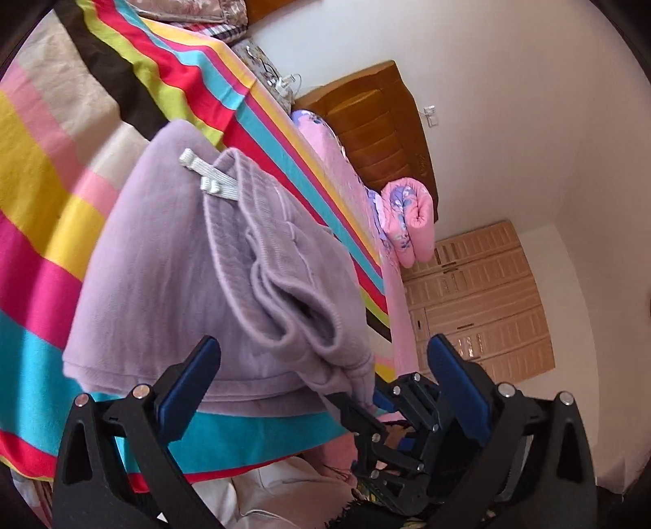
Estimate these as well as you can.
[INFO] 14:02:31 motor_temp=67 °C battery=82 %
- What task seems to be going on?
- The gripper seems to be folding or handling a garment on a bed.
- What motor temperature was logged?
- The logged motor temperature was 67 °C.
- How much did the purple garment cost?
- Can't tell from the photo.
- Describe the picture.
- A folded lavender garment with a white drawstring lies on a colourful striped bedspread, with black gripper jaws in front and wooden furniture behind.
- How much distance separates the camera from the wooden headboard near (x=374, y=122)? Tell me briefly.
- Roughly 1.39 m.
